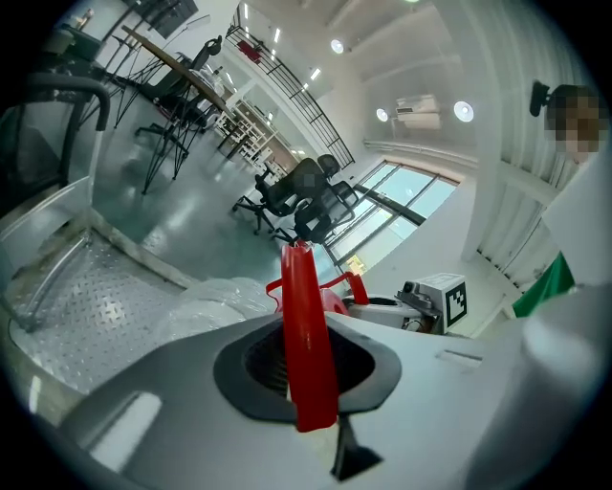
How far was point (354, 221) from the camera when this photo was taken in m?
4.831

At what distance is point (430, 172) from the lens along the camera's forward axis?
3602mm

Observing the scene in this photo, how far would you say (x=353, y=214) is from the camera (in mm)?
1530

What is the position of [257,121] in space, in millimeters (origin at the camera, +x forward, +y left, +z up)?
(4561, 1841, 4763)

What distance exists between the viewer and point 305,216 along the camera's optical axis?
172.3 cm

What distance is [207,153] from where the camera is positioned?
2.020 metres

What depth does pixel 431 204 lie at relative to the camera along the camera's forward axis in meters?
3.188

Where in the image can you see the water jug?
(214,302)

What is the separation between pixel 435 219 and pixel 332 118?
5487 millimetres

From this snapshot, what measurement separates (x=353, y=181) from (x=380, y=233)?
9.496 ft

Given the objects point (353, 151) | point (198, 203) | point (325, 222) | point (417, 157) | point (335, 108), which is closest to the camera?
point (198, 203)

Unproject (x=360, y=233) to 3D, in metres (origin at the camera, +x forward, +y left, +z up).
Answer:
(4.406, -1.795, 0.248)

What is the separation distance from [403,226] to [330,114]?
17.287 feet

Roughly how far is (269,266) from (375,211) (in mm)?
4316

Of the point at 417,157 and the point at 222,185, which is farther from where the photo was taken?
the point at 417,157

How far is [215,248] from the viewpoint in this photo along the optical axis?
940 millimetres

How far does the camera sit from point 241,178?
2661mm

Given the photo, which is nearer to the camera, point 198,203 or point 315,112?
point 198,203
